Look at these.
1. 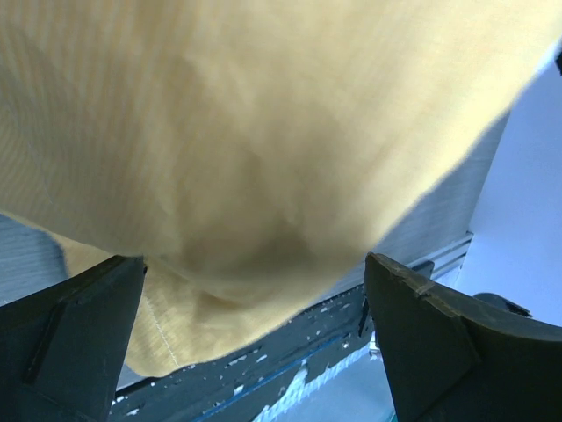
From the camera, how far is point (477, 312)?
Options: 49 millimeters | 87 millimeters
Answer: 87 millimeters
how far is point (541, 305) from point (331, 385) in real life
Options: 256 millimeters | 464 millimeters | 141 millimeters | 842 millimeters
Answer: 464 millimeters
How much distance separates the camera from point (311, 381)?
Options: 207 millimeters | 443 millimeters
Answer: 443 millimeters
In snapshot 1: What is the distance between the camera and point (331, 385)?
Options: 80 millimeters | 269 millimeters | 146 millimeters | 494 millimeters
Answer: 494 millimeters
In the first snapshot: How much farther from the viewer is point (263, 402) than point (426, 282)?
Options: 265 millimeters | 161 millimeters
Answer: 265 millimeters
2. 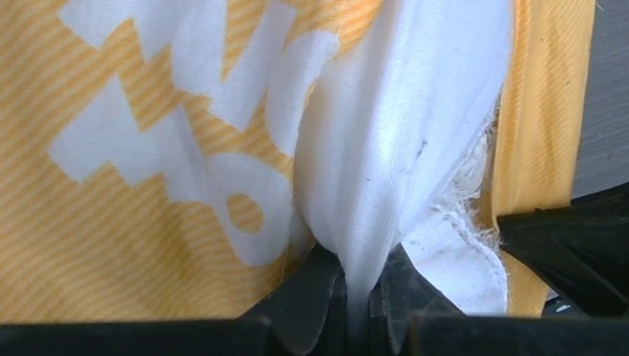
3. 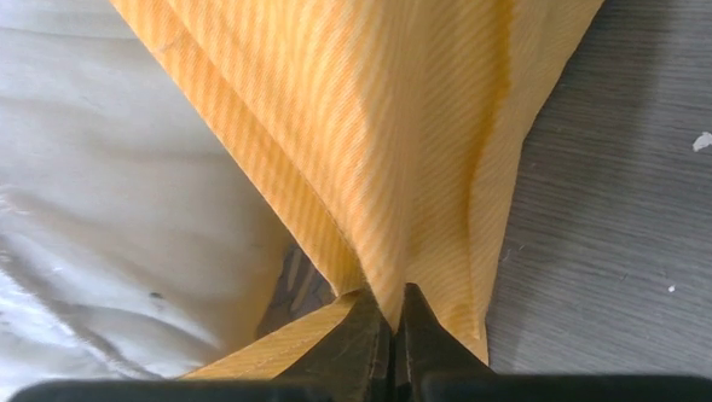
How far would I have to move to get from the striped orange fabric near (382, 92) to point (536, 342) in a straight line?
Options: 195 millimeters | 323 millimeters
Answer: 195 millimeters
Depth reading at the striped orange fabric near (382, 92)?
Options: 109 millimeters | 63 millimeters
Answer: 109 millimeters
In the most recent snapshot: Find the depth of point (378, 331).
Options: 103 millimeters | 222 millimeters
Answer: 103 millimeters
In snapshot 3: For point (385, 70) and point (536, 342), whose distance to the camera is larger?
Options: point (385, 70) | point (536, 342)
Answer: point (536, 342)
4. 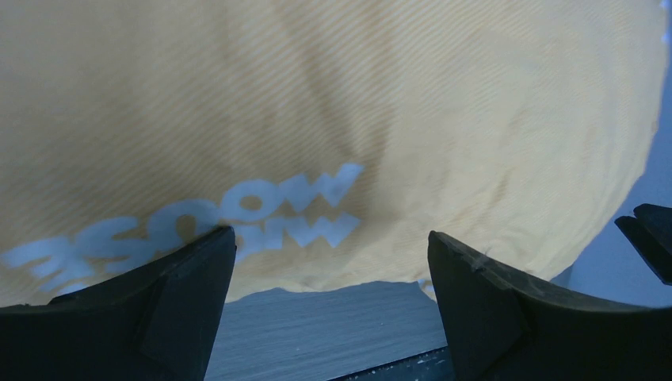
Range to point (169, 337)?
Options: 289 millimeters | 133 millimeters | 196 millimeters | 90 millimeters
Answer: 90 millimeters
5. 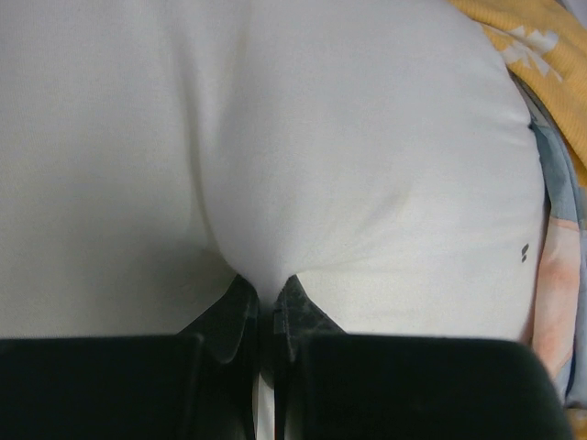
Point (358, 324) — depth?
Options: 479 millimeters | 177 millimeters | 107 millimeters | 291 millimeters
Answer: 177 millimeters
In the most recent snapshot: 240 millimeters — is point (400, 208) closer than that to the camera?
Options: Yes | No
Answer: Yes
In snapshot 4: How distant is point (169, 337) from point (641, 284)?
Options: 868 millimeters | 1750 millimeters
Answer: 868 millimeters
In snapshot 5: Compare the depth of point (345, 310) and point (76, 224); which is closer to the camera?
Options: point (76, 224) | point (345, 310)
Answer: point (76, 224)
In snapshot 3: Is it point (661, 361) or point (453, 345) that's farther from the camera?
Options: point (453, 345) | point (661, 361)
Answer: point (661, 361)
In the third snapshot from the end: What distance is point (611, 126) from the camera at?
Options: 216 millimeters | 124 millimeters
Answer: 216 millimeters
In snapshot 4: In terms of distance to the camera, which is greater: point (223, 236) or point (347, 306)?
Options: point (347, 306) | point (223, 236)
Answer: point (347, 306)
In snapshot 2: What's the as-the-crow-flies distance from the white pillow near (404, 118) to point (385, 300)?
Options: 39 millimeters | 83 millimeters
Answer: 39 millimeters
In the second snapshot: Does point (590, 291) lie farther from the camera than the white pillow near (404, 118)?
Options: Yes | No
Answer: Yes
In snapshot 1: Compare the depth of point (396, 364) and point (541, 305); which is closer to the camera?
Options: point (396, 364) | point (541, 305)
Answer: point (396, 364)
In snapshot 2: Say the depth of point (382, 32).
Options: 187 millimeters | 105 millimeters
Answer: 105 millimeters
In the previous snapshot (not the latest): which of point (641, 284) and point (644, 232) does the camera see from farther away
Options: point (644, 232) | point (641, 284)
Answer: point (641, 284)
